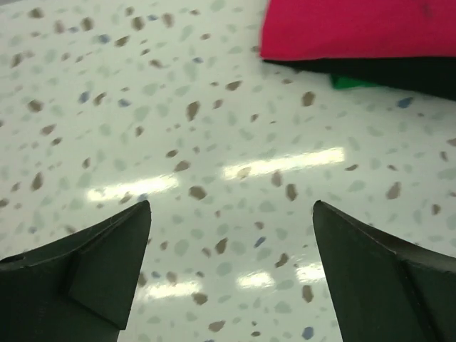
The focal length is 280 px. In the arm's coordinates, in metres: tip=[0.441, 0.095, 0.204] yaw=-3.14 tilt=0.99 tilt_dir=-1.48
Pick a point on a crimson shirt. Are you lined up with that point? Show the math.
Crimson shirt: at (356, 28)
Going straight down, the gripper lands at: (252, 207)
Error right in the picture ≈ 0.102 m
Error up in the picture ≈ 0.165 m
Picture right, in the arm's axes = (cos(yaw), sin(yaw)) = (cos(-3.14), sin(-3.14)) = (-1.000, -0.002)
Picture up, in the arm's axes = (-sin(yaw), cos(yaw)) = (0.002, -1.000)
Move = error right × picture right + error up × picture up = 0.102 × (-1.000, -0.002) + 0.165 × (0.002, -1.000) = (-0.102, -0.165) m
Target = tip + move = (0.441, 0.095) + (-0.102, -0.165) = (0.339, -0.070) m
Distance to move = √((-0.102)² + (-0.165)²) = 0.194 m
Lined up (within 0.02 m)? 0.194 ≥ 0.02, so no
